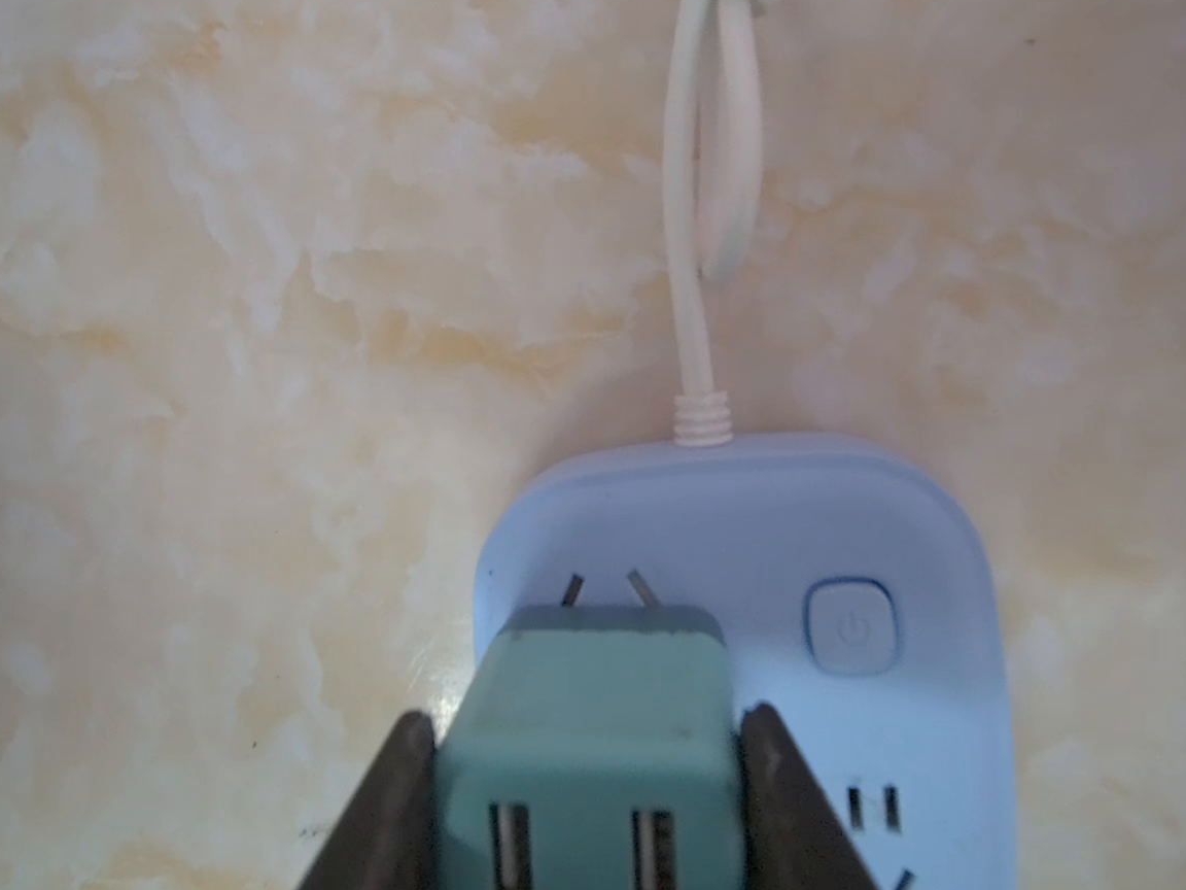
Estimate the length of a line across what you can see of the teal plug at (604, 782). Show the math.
Actual span ~ 3.7 cm
Endpoints: (435, 782), (740, 782)
Span in pixels = 740 - 435 = 305 px
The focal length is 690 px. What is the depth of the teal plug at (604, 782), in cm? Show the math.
Distance = focal length * actual span / span in pixels = 690 * 3.7 / 305 = 8.4 cm
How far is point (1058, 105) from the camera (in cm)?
14.4
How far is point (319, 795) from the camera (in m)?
0.17
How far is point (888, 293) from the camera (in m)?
0.15
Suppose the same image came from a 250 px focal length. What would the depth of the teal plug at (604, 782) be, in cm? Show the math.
Distance = focal length * actual span / span in pixels = 250 * 3.7 / 305 = 3.0 cm
